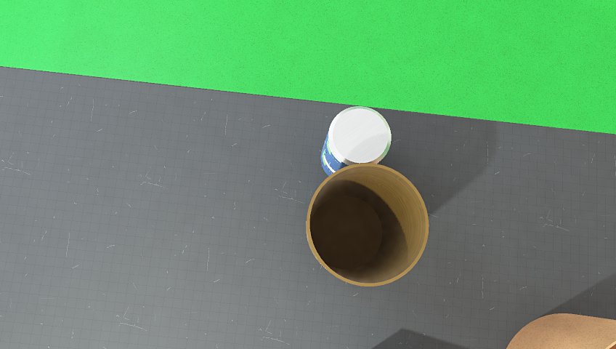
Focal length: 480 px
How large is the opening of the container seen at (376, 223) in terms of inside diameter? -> 11 centimetres
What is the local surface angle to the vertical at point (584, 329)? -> 2°
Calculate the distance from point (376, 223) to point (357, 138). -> 15 centimetres
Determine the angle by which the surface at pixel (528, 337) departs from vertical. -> 2°
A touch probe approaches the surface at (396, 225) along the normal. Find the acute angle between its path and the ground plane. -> 3°
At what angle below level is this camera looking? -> 80°
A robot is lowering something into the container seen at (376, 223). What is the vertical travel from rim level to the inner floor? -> 17 centimetres
